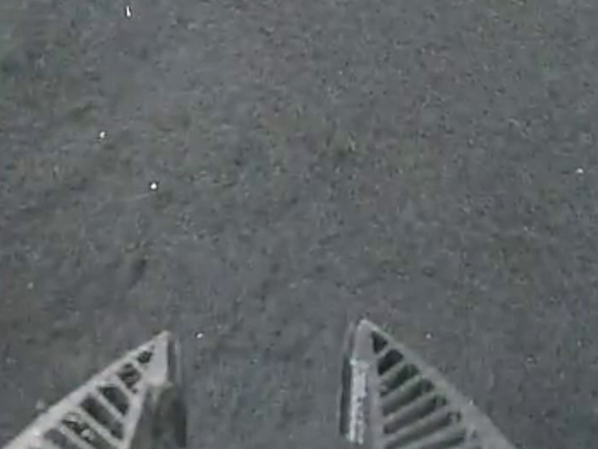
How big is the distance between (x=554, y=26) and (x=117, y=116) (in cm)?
13.7

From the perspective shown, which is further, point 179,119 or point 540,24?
point 540,24

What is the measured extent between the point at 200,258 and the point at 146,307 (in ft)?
0.063

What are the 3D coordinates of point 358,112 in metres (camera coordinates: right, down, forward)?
(0.017, -0.033, 0.231)

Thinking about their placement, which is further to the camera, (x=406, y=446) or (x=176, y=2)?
(x=176, y=2)

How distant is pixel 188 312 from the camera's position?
7.87 inches

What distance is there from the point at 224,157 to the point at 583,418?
0.116 m

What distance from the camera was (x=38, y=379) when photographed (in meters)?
0.189

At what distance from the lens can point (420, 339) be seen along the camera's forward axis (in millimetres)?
202

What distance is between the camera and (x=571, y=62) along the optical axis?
244 millimetres

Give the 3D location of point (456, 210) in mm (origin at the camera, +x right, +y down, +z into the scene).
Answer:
(43, -4, 219)

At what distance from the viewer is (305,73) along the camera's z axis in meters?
0.236

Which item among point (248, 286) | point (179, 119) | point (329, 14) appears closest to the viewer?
point (248, 286)

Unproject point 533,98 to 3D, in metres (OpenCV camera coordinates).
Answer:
(0.069, -0.037, 0.238)

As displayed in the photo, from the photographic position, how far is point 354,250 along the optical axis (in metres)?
0.212

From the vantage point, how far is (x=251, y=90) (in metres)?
0.232

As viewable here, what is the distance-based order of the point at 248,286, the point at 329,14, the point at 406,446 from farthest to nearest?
the point at 329,14 → the point at 248,286 → the point at 406,446

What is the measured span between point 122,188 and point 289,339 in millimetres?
63

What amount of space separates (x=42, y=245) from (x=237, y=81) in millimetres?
75

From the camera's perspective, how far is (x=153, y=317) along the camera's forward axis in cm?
19.9

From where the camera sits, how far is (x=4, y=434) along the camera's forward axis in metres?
0.183

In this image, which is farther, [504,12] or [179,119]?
[504,12]

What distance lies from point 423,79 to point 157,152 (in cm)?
8.2
